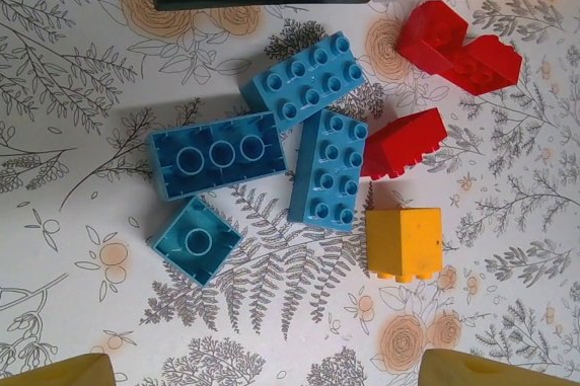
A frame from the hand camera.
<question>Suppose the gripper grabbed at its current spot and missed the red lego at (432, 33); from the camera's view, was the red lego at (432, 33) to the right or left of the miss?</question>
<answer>Right.</answer>
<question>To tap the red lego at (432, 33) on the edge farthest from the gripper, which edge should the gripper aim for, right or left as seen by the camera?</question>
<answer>Right.</answer>
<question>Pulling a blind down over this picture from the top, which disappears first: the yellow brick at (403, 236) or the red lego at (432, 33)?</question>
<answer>The red lego.</answer>
